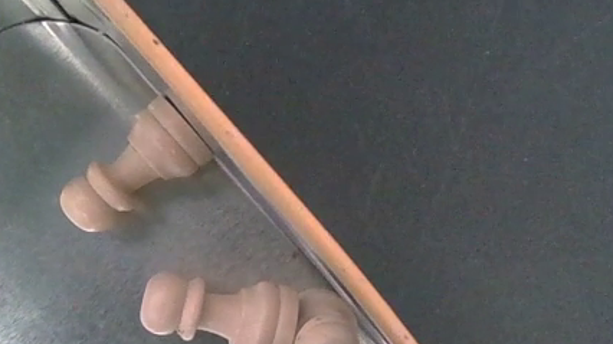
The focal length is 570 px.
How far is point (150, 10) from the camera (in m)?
0.118
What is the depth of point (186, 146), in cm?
10.8
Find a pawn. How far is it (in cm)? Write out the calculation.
Location: (164, 148)
Opposite edges: (74, 222), (187, 125)
Apparent size = sqrt((187 - 74)^2 + (222 - 125)^2) = 149 px
Actual size: about 2.8 cm
Depth = focal length * actual size / apparent size = 570 * 2.8 / 149 = 10.7 cm
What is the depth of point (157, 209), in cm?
11.5
